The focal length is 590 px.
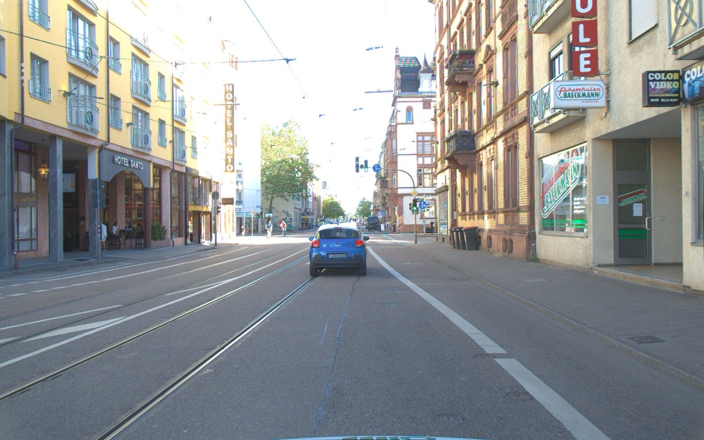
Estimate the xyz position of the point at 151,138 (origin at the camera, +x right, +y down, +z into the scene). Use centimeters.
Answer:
(-1191, -428, 3416)

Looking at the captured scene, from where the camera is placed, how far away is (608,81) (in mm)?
13786

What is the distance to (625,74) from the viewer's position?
12.9 metres

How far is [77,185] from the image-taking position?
3528 centimetres

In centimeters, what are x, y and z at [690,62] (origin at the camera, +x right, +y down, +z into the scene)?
(583, -256, 1035)

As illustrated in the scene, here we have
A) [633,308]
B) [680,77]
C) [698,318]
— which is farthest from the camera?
[680,77]

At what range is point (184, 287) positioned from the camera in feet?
50.0

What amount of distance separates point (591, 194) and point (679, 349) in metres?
8.48

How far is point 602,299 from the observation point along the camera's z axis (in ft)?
35.3

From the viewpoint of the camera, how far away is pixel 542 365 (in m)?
6.53

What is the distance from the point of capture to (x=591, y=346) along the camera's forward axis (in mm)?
7541

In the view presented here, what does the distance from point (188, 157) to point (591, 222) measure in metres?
32.5

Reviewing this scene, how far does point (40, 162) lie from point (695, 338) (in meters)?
28.5

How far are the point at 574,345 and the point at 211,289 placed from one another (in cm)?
927

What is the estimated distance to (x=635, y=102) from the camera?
40.8 ft

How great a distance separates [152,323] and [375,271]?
10.4 metres

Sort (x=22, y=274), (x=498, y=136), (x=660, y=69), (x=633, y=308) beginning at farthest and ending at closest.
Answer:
(x=498, y=136)
(x=22, y=274)
(x=660, y=69)
(x=633, y=308)

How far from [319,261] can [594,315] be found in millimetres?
8858

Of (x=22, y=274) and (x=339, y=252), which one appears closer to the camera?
(x=339, y=252)

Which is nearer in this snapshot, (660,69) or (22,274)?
(660,69)

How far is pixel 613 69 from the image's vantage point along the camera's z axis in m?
13.5

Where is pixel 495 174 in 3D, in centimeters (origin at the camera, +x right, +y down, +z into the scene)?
(587, -171, 2513)

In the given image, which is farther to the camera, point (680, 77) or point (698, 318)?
point (680, 77)
